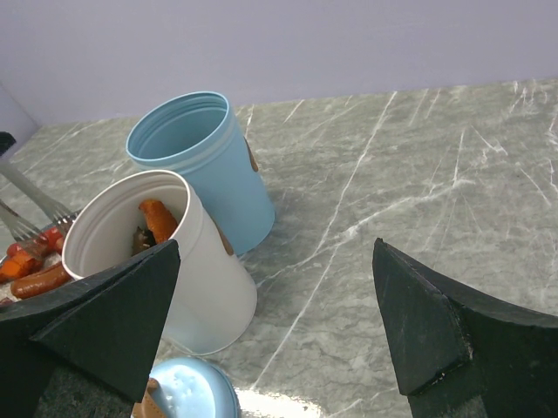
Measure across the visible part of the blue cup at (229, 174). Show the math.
Actual size ~ 17.5 cm
Opposite edges: (155, 109), (274, 213)
Size in the image = sqrt((274 - 155)**2 + (213 - 109)**2) = 158 px
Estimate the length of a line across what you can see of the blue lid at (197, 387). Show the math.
Actual size ~ 6.3 cm
Opposite edges: (159, 387), (233, 387)
Size in the image = 233 - 159 = 74 px
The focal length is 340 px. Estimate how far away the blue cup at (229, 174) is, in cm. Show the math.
Distance from the camera = focal length * actual size / size in the image = 340 * 17.5 / 158 = 37.7 cm
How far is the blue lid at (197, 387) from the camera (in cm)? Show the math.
Distance from the camera = focal length * actual size / size in the image = 340 * 6.3 / 74 = 28.9 cm
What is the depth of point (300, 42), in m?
0.514
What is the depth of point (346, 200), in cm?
41.5
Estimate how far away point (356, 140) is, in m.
0.480
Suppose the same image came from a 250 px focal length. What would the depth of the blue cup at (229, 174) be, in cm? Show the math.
Distance from the camera = focal length * actual size / size in the image = 250 * 17.5 / 158 = 27.7 cm
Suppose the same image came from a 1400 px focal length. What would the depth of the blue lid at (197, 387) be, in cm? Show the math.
Distance from the camera = focal length * actual size / size in the image = 1400 * 6.3 / 74 = 119.2 cm
